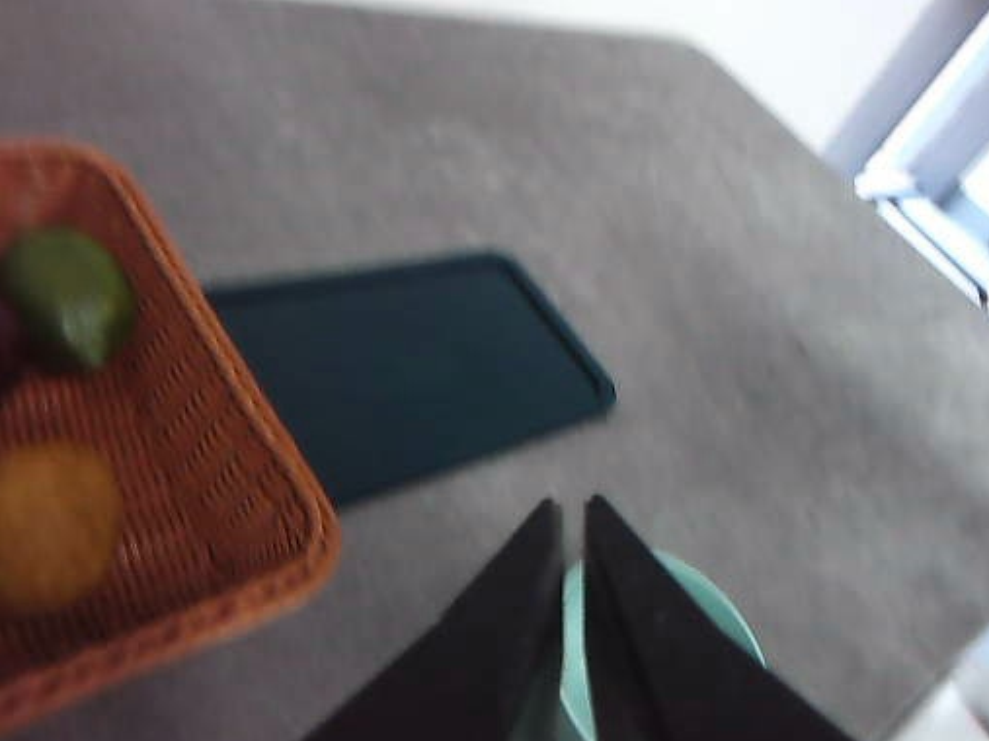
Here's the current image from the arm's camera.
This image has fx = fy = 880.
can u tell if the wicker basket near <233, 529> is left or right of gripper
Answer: left
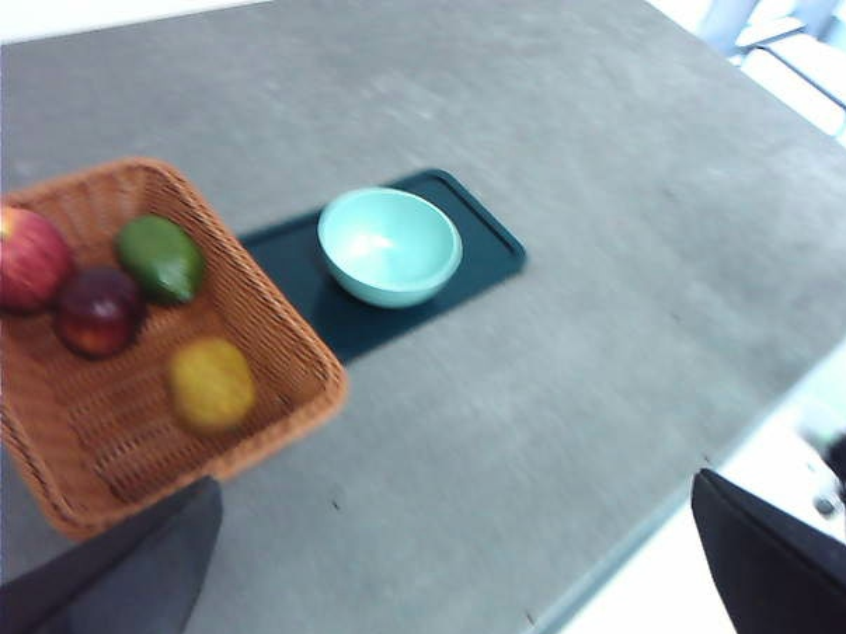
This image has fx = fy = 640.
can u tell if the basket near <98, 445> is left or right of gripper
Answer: left
